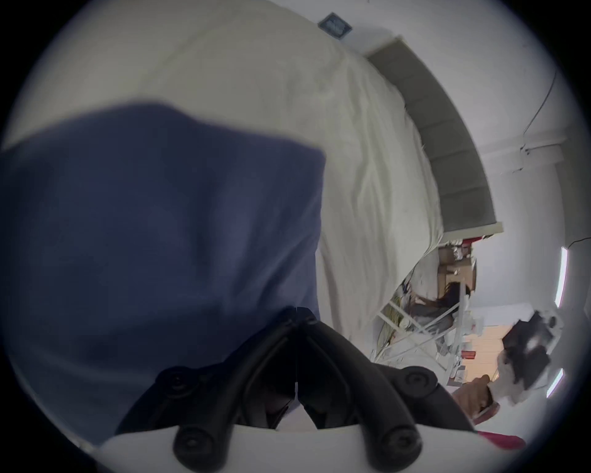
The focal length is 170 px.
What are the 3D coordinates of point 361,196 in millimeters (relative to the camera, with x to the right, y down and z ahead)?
(83, -53, 210)

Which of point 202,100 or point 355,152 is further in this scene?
point 355,152

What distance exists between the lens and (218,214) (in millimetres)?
96

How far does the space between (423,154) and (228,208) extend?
0.832 metres

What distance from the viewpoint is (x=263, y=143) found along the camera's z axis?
0.124 meters

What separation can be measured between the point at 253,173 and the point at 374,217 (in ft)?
0.584

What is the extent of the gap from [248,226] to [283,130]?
0.095m

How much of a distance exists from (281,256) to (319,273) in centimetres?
4.6

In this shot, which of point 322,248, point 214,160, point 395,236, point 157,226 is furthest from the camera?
point 395,236

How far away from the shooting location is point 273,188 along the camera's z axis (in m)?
0.127

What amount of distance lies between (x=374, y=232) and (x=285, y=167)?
0.503 feet

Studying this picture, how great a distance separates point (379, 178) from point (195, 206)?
26.9 centimetres

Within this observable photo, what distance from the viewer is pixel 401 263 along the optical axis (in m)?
0.292

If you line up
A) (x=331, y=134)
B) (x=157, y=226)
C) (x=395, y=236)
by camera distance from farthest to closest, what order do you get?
1. (x=395, y=236)
2. (x=331, y=134)
3. (x=157, y=226)

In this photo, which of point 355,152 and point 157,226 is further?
point 355,152

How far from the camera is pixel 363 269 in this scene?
20.2 cm

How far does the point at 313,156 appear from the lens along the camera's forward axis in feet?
0.529

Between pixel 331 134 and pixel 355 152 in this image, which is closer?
pixel 331 134

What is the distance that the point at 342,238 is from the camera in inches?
6.98

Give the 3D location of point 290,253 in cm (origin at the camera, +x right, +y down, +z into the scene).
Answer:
(-0.4, 1.2, 13.2)

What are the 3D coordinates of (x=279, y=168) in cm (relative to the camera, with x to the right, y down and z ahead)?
(-1.3, -5.5, 13.3)

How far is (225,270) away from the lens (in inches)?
3.83

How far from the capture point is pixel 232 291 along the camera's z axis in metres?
0.099
